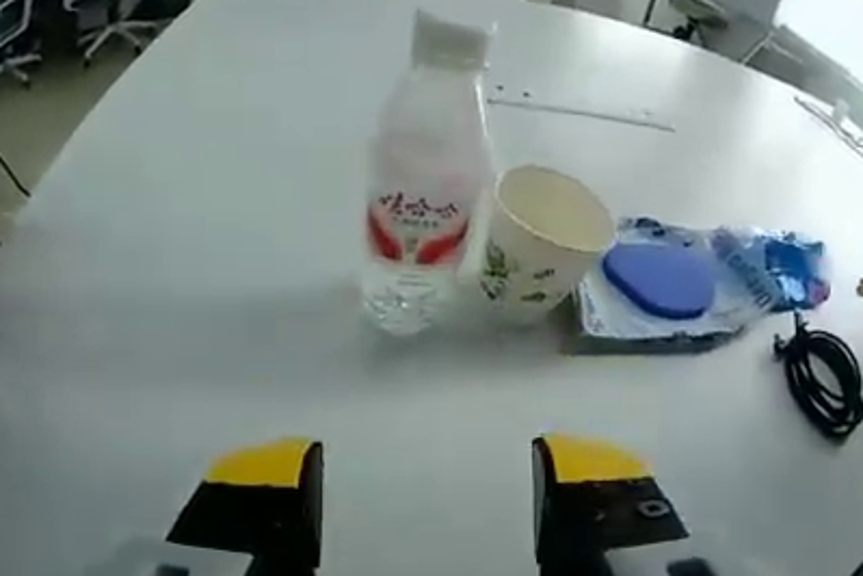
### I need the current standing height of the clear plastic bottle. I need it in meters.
around 0.168 meters

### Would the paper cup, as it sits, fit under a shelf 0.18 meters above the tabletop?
yes

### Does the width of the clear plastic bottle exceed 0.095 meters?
no

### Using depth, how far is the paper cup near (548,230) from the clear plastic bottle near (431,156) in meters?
around 0.119 meters

